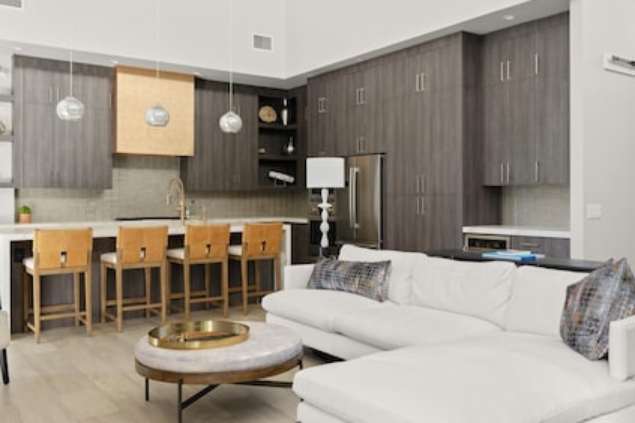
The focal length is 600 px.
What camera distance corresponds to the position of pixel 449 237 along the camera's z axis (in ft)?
20.5

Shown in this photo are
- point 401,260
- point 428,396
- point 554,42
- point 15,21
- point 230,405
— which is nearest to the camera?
point 428,396

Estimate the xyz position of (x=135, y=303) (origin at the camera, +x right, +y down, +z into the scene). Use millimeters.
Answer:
(-1845, 939, 6199)

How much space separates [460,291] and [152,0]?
5.63 meters

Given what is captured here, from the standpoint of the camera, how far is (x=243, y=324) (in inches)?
145

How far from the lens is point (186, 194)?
861 centimetres

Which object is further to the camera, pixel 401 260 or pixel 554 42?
pixel 554 42

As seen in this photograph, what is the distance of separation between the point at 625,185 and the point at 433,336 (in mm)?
3240

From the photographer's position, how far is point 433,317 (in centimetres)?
363

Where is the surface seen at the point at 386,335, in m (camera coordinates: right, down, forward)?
(0.41, 0.73, 3.50)

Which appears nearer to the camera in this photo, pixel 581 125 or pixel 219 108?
pixel 581 125

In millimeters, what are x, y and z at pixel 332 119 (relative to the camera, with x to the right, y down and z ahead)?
(207, -1244, 8014)

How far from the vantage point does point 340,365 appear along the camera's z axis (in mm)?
2570

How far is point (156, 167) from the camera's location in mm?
8426

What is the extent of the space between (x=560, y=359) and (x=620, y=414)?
0.33m

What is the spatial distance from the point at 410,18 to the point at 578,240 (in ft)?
9.66

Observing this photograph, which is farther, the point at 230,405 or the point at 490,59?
the point at 490,59

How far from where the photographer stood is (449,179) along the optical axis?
20.4 feet

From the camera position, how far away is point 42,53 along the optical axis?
23.3 feet

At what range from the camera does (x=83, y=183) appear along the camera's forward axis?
7.53 metres

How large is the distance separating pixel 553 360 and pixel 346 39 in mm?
5530

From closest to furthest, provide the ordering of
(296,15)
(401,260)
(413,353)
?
(413,353) < (401,260) < (296,15)

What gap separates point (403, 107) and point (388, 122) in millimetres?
298
